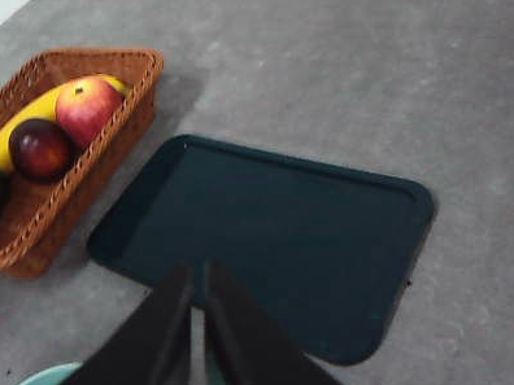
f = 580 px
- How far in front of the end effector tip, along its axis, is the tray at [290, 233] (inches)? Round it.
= 12
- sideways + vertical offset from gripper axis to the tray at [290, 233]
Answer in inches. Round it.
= right 3, then down 7
